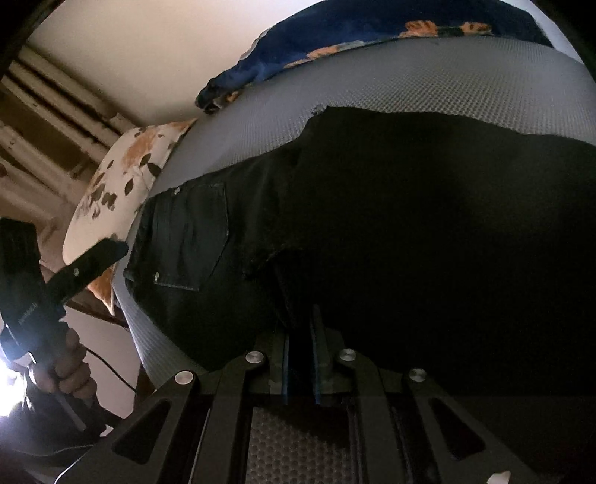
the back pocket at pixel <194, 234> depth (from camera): 21.7 centimetres.
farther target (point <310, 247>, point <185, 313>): Point <185, 313>.
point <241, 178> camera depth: 20.2 centimetres.
